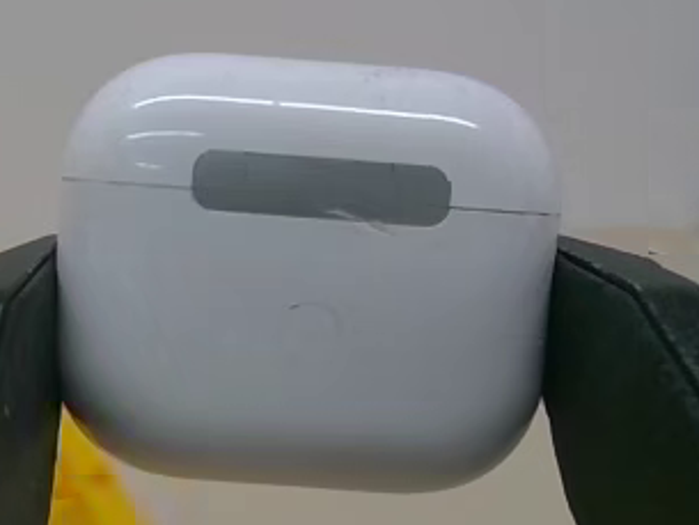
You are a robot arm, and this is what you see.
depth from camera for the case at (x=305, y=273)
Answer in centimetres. approximately 8.7 cm
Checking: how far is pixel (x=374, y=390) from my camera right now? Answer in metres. approximately 0.090 m
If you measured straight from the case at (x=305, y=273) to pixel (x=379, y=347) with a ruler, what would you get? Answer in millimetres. approximately 10 mm
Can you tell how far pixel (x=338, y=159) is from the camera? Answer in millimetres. approximately 87 mm
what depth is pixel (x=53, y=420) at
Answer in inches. approximately 3.5 in
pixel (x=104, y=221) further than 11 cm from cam nope
